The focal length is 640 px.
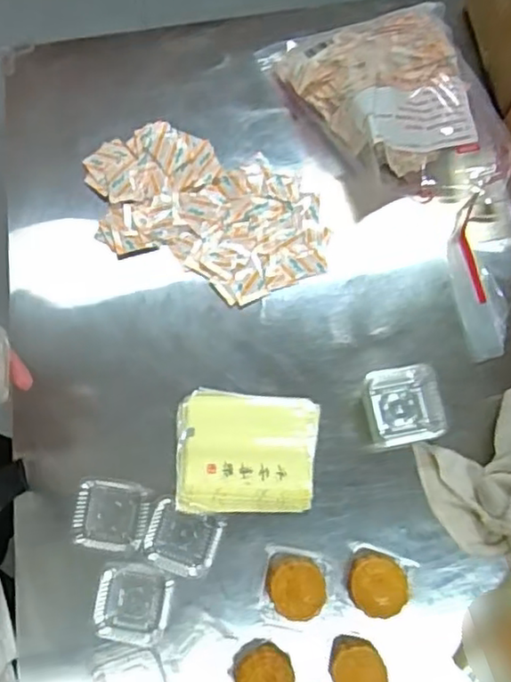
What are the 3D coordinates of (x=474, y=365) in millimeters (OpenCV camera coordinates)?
(209, 23, 634)

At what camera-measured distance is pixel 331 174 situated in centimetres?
71.1

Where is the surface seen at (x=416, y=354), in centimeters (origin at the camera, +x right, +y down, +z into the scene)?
(15.3, 1.3, 62.9)

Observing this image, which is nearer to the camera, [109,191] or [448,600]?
[448,600]

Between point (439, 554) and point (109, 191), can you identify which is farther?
point (109, 191)

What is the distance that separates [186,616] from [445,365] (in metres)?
0.337

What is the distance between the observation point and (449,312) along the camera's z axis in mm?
649

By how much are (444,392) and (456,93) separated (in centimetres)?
29.4

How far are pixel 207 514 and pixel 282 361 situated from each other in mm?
162

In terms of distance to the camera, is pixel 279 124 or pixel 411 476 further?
pixel 279 124

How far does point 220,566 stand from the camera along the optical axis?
1.926ft

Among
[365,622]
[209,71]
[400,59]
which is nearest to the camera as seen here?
[365,622]

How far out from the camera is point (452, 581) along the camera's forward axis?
22.96 inches

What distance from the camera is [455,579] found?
0.584 metres

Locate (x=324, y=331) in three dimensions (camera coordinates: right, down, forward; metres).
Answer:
(0.067, -0.009, 0.639)

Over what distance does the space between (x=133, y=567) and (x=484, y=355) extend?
1.259 feet

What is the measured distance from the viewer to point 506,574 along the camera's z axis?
1.904 ft

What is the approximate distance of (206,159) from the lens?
0.669m

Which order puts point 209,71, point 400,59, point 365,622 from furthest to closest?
point 209,71 > point 400,59 > point 365,622

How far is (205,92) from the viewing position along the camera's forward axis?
27.72 inches

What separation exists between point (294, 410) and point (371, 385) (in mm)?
75

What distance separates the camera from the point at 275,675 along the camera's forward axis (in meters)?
0.536

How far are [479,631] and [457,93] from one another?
1.651 feet
